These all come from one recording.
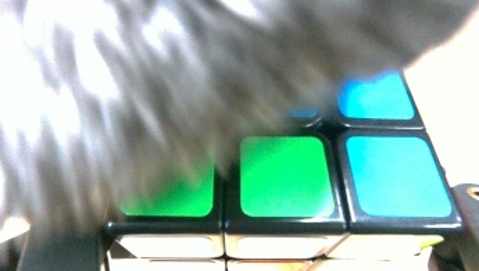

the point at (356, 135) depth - 7.1 cm
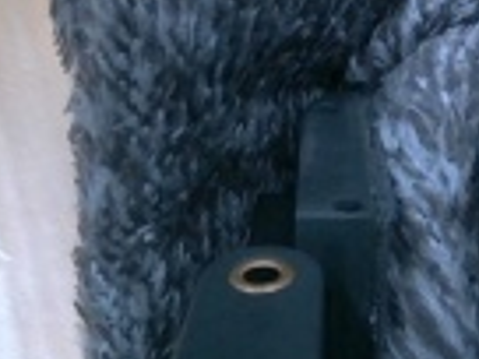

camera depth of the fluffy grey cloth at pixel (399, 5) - 9.1 cm
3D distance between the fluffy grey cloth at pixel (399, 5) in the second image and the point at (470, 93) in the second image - 1.4 cm
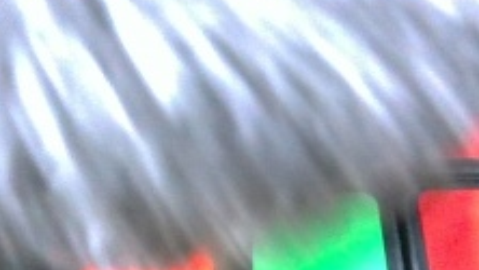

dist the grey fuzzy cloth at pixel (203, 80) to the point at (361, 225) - 3.2 cm
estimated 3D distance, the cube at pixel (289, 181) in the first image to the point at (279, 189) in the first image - 0.3 cm
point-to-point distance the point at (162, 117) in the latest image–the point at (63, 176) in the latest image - 1.6 cm
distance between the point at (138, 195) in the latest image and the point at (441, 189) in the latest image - 4.5 cm
